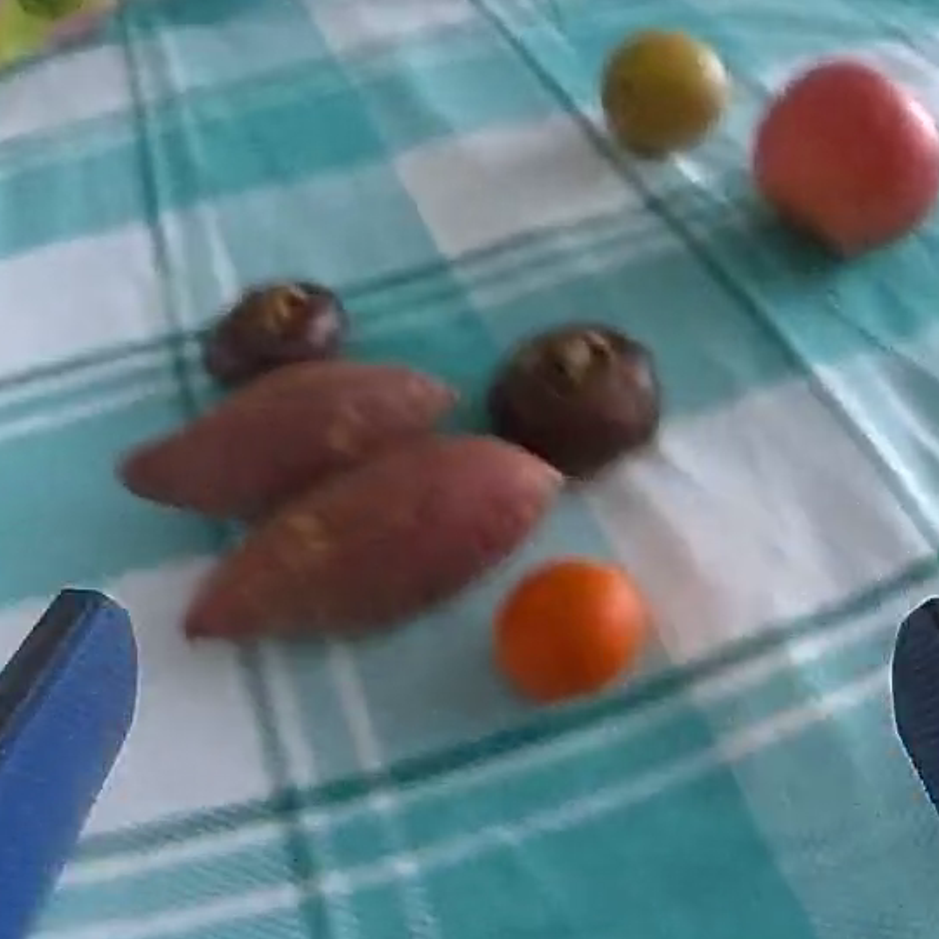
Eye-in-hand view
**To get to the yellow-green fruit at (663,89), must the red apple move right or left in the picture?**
left

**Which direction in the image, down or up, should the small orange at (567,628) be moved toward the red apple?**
up

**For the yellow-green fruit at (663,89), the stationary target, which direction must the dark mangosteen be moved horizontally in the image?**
right

